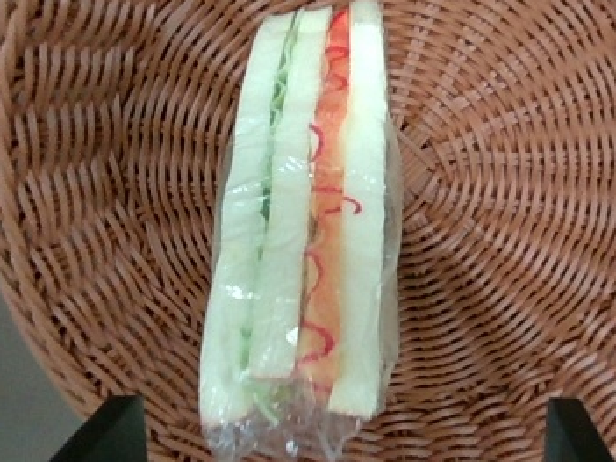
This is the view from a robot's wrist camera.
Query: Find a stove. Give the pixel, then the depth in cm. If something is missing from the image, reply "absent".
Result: absent
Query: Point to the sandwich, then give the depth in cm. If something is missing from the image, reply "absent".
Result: 304,232, 19.4 cm
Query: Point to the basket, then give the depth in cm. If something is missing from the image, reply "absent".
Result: 590,23, 26.5 cm
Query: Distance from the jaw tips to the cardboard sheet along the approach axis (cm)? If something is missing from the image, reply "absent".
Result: absent
